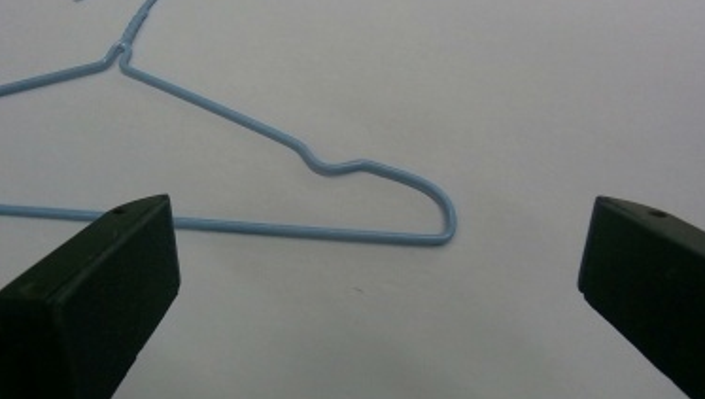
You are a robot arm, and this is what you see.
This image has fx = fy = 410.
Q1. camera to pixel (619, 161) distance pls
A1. 218 mm

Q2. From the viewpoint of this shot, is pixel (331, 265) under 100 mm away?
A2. No

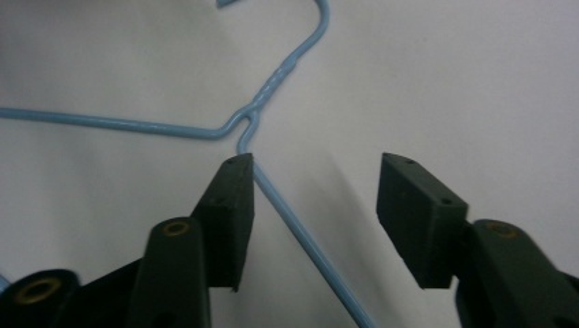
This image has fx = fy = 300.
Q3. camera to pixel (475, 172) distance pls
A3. 132 mm

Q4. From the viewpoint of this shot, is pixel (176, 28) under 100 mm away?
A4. No

